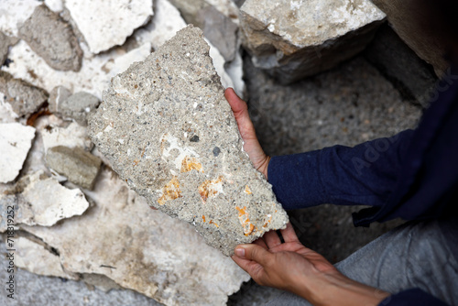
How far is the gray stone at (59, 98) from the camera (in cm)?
73.8
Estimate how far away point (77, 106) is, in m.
0.72
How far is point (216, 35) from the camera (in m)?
0.78
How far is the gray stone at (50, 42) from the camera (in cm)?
74.7
